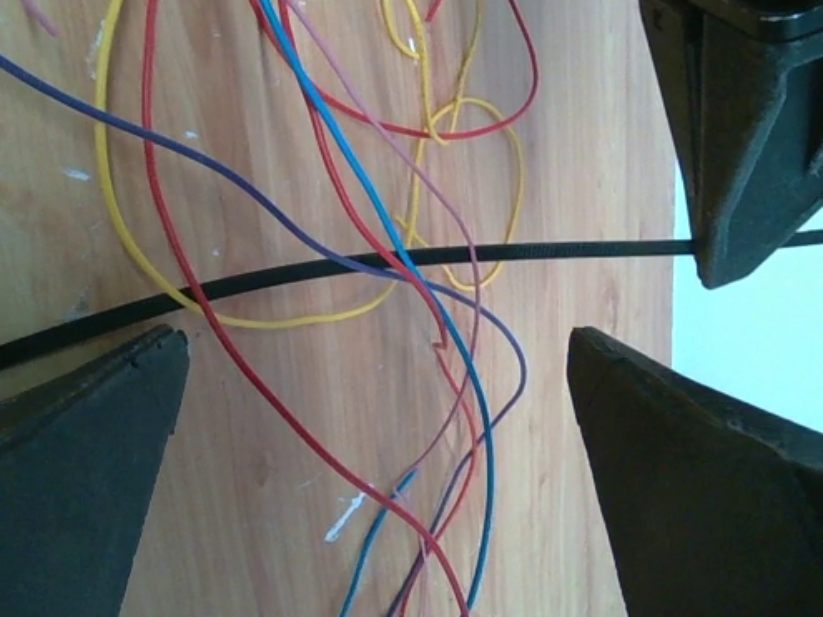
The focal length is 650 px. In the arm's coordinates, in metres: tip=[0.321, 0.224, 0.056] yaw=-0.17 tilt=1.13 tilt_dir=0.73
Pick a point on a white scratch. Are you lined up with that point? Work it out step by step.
White scratch: at (358, 501)
Going straight down, the gripper lands at: (242, 322)
Error right in the picture ≈ 0.049 m
Error up in the picture ≈ -0.068 m
Picture right, in the arm's axes = (cos(yaw), sin(yaw)) = (cos(-0.17), sin(-0.17)) = (0.986, -0.169)
Picture up, in the arm's axes = (-sin(yaw), cos(yaw)) = (0.169, 0.986)
Move = error right * picture right + error up * picture up = 0.049 * (0.986, -0.169) + (-0.068) * (0.169, 0.986) = (0.037, -0.075) m
Target = tip + move = (0.321, 0.224) + (0.037, -0.075) = (0.358, 0.149) m
Distance to move = sqrt(0.037^2 + (-0.075)^2) = 0.084 m
Lined up (within 0.02 m)? 0.084 >= 0.02, so no
